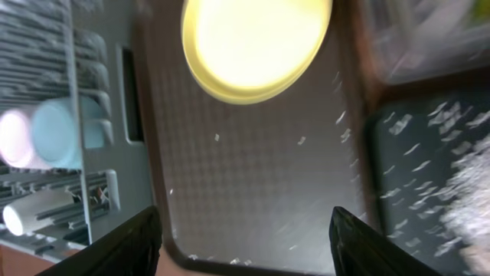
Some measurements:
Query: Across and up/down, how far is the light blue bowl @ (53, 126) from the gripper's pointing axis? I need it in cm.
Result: 27.2 centimetres to the left and 6.2 centimetres down
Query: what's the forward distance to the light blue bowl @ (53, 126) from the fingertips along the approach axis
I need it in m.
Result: 0.252 metres
